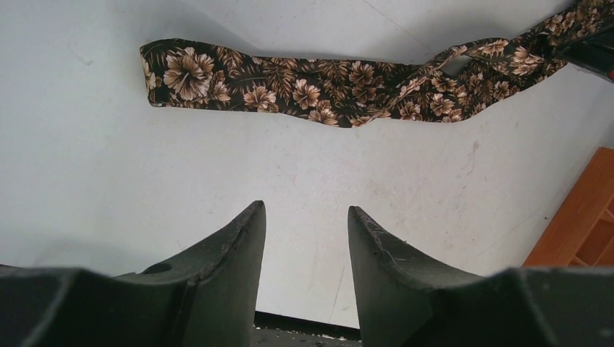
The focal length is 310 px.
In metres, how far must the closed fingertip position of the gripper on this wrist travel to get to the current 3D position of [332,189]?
0.160

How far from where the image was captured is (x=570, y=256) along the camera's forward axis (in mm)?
464

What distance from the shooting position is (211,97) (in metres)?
0.212

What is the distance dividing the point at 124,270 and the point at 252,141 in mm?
146

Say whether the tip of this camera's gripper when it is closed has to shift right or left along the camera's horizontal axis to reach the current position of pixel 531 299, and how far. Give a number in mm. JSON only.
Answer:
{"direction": "right", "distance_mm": 26}

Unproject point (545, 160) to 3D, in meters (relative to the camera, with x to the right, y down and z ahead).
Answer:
(0.339, -0.020, 0.441)

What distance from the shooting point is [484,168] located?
0.392 meters

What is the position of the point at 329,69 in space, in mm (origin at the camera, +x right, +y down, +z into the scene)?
(17, -87, 259)

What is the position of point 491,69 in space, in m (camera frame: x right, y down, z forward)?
(0.197, -0.113, 0.333)

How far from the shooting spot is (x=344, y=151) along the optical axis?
0.298 m

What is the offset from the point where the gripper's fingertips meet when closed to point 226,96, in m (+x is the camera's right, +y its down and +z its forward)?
(-0.056, -0.073, 0.072)

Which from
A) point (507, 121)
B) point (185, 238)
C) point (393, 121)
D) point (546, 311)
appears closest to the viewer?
point (546, 311)

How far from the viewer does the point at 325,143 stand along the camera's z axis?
11.31 inches

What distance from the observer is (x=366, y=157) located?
311 mm

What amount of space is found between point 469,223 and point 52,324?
45.6 cm

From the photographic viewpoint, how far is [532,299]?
0.105 feet

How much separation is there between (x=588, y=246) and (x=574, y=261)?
4.9 centimetres

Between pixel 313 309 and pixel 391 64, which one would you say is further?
pixel 313 309

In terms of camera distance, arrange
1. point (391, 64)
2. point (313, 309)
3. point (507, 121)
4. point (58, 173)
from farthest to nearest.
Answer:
point (507, 121) > point (313, 309) > point (391, 64) > point (58, 173)

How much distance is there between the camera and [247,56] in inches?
8.55

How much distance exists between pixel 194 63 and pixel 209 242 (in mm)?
134

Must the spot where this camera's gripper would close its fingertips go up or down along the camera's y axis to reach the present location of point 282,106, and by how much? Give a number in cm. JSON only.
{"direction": "up", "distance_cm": 7.1}

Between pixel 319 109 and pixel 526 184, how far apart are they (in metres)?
0.363

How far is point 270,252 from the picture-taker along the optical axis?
0.301 meters

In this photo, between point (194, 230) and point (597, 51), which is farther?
point (597, 51)

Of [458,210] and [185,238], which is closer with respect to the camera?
[185,238]

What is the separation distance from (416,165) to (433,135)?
0.121ft
